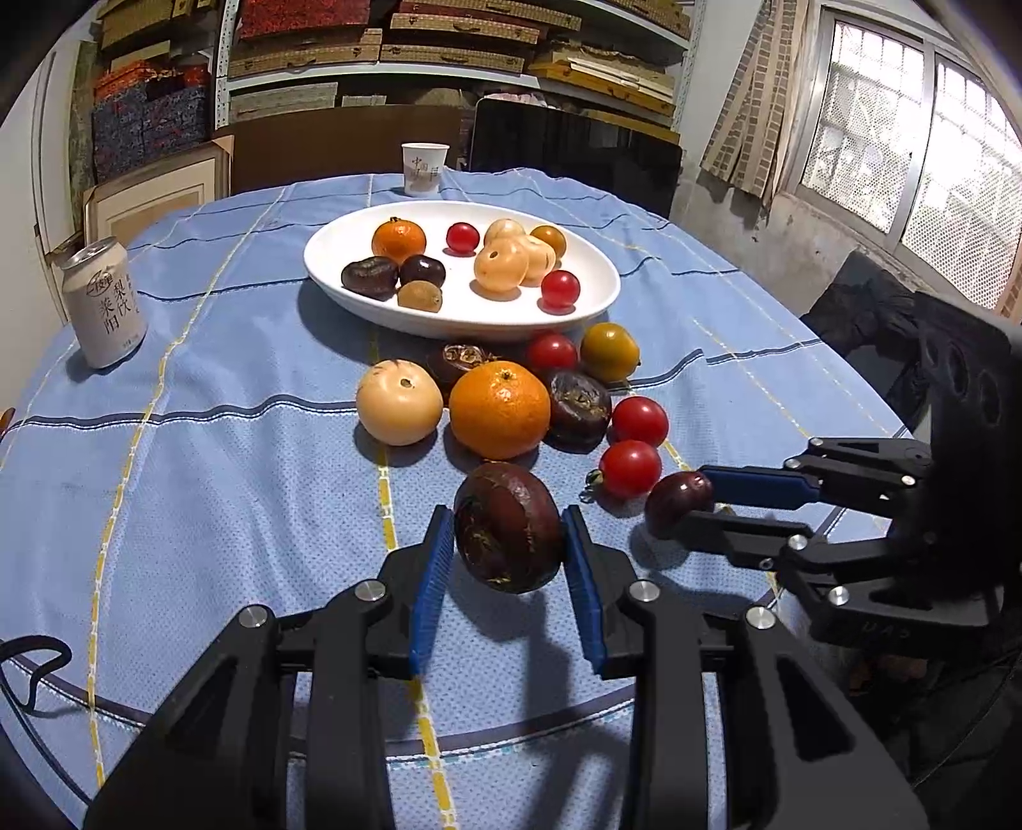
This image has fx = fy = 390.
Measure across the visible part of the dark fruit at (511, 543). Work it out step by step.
Physical size ≈ 4.0 cm
Edges: (495, 462), (521, 593)
Size in the image = √((521 - 495)² + (593 - 462)²) = 134 px
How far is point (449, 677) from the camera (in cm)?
11.3
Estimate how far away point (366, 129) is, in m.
1.008
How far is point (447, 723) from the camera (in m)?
0.100
